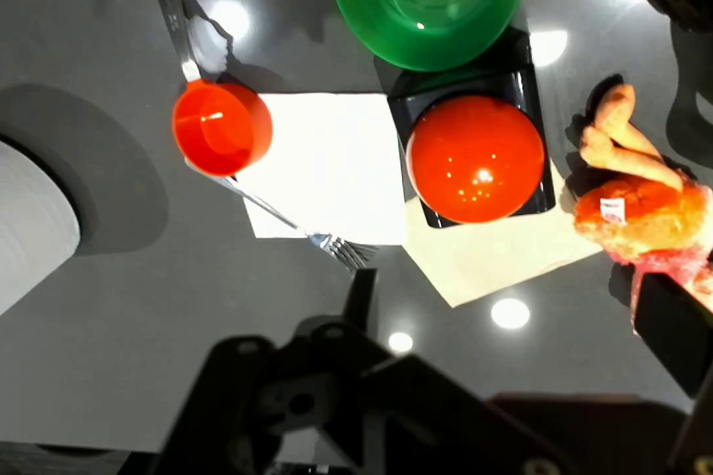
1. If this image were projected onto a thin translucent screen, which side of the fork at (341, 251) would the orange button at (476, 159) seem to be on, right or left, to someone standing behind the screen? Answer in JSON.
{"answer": "left"}
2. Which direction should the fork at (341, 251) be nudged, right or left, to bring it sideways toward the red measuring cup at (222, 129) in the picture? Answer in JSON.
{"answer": "left"}
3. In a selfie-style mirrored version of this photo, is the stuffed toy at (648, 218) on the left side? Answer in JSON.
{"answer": "yes"}
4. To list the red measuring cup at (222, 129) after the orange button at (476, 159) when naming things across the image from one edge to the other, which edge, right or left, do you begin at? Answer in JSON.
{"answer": "right"}
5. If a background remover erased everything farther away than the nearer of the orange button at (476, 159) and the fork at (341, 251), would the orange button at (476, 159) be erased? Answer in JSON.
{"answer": "no"}
